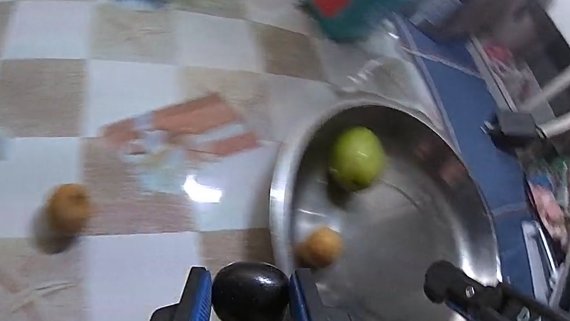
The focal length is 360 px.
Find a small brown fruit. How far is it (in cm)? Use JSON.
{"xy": [68, 205], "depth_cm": 16.2}
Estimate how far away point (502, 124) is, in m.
0.381
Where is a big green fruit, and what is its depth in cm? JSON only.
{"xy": [355, 162], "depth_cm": 23.6}
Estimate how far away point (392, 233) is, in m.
0.264
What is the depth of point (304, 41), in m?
0.314
